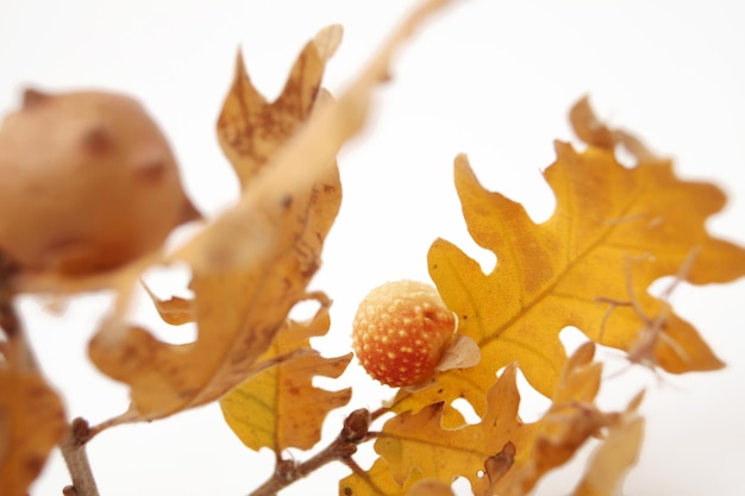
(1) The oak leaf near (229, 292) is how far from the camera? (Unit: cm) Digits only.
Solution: 20.5
